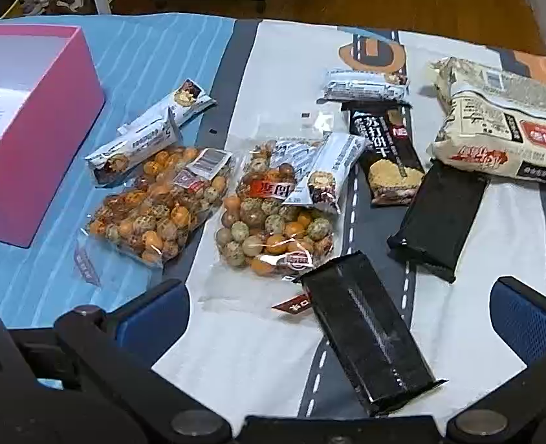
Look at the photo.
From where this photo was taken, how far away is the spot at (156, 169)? ~45.1cm.
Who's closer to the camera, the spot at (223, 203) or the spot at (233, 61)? The spot at (223, 203).
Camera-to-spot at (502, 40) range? ~124.1cm.
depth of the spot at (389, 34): ~58.2cm.
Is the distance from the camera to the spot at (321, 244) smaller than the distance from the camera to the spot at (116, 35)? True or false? True.
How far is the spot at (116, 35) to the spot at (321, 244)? ~43.5cm.
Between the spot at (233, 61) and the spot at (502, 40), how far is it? ~105.4cm.
